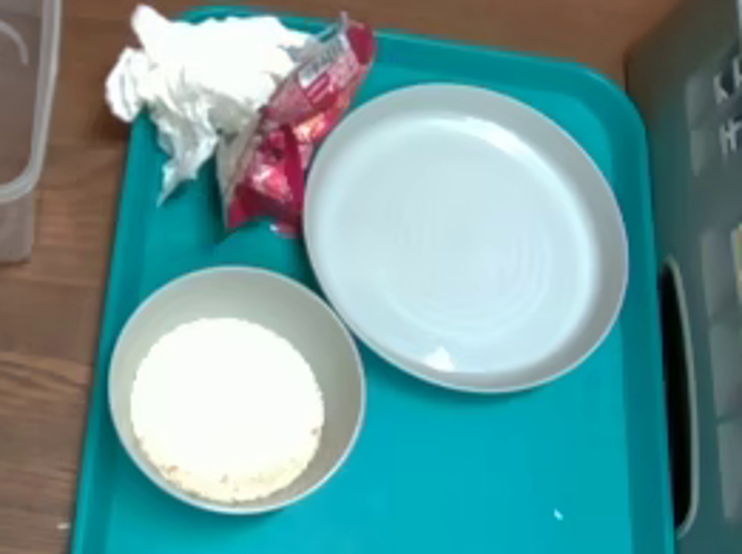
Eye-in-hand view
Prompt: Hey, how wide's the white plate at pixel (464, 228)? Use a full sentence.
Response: For the white plate at pixel (464, 228), the width is 18.6 cm.

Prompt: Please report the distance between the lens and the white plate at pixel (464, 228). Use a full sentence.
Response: Relative to the camera, the white plate at pixel (464, 228) sits at a depth of 52.8 cm.

